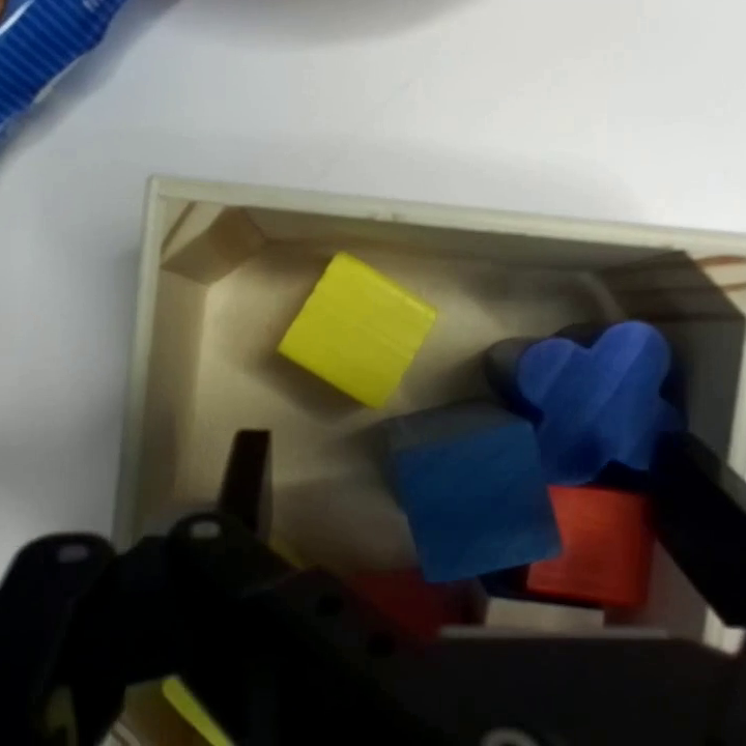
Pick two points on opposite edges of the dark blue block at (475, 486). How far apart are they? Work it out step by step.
Real span ≈ 3.0 cm
Endpoints: (401, 505), (542, 471)
Span in pixels = √((542 − 401)² + (505 − 471)²) = 145 px
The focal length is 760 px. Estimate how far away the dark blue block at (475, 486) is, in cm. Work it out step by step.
Distance = focal length × real span / span in pixels = 760 × 3.0 / 145 = 15.7 cm
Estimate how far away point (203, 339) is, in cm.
21.9
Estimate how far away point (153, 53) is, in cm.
21.7
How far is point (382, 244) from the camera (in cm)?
19.5
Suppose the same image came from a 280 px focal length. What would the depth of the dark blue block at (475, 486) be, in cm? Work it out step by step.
Distance = focal length × real span / span in pixels = 280 × 3.0 / 145 = 5.8 cm
